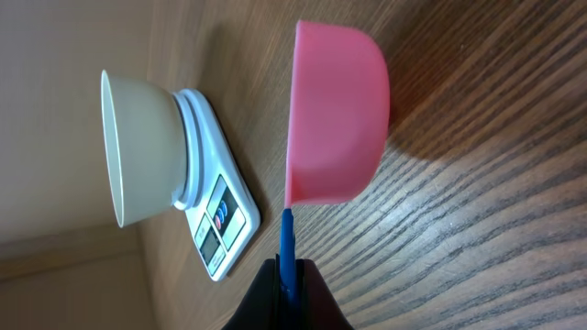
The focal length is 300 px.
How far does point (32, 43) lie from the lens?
492 millimetres

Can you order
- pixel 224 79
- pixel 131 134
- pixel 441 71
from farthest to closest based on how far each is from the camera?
pixel 224 79 → pixel 131 134 → pixel 441 71

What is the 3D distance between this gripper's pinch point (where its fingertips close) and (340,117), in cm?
5.2

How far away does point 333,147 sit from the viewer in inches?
3.83

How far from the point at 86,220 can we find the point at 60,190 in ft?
0.632

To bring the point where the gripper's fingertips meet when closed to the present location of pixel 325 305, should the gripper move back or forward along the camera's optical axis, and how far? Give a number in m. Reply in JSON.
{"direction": "back", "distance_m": 0.032}

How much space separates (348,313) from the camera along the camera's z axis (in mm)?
190

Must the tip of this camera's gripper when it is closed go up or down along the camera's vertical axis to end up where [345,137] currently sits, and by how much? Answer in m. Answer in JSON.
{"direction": "up", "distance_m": 0.043}

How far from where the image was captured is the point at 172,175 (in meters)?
0.294

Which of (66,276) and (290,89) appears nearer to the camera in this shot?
(290,89)

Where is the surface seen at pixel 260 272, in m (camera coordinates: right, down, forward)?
(-0.008, 0.029, 0.079)

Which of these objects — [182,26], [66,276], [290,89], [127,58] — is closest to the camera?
[290,89]

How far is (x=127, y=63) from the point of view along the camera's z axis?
1.933 ft

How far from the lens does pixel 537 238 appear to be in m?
0.105

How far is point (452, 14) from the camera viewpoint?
4.74 inches

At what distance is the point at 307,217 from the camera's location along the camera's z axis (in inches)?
8.44

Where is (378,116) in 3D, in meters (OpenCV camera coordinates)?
(0.029, -0.016, 0.099)

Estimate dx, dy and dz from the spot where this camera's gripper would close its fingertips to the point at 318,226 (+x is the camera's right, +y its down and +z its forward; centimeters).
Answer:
(2.0, 0.8, 11.1)

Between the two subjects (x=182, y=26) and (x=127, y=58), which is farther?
(x=127, y=58)

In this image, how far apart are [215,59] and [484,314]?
313 mm

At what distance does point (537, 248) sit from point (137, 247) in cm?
110.9

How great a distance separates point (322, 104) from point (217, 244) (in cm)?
26.7

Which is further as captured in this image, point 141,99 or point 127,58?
point 127,58

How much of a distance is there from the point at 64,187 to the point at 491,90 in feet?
3.128

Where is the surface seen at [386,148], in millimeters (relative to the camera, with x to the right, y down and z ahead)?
(50, -8, 154)

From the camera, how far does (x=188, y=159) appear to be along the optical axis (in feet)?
1.002

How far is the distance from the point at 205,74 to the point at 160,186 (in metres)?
0.143
